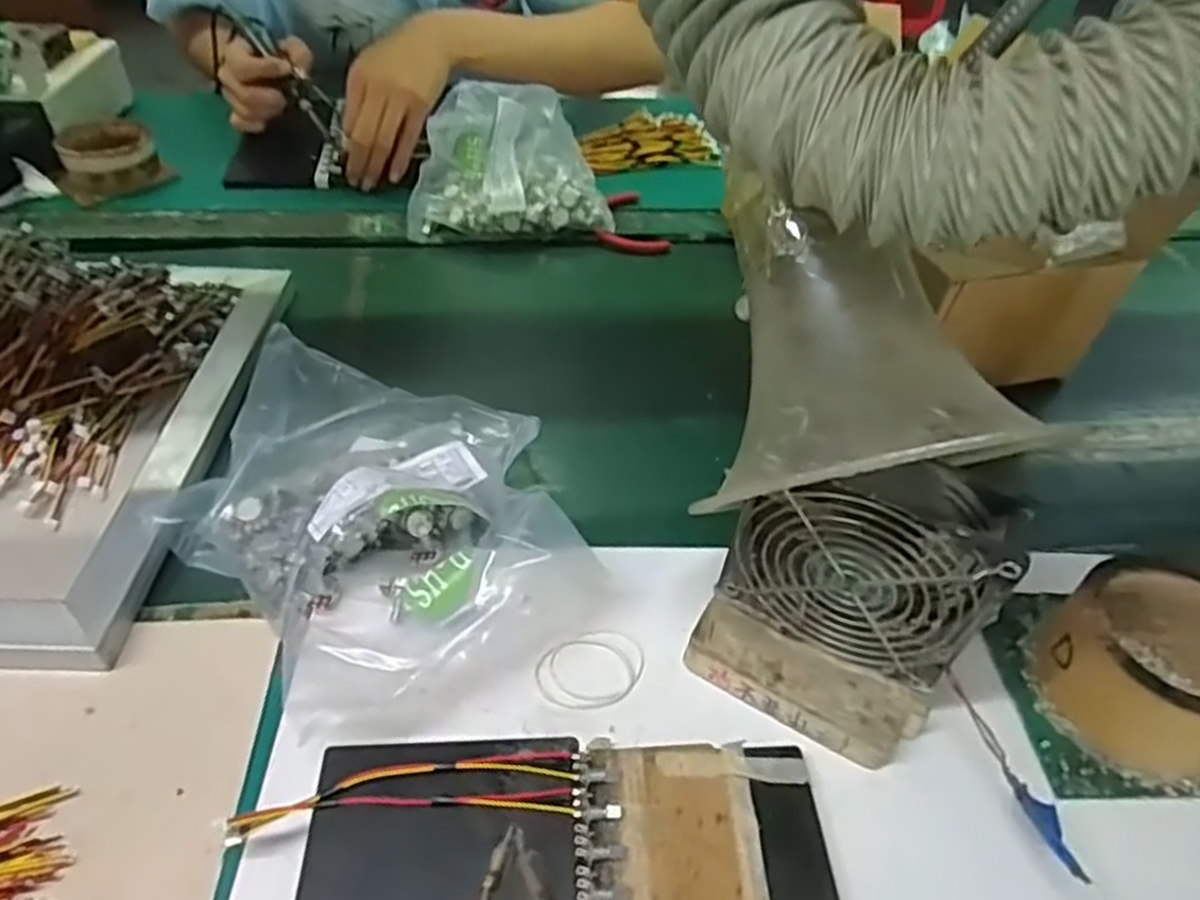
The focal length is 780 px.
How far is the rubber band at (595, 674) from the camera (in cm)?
41.9
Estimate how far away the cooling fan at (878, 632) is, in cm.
37.5
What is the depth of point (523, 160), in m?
0.68
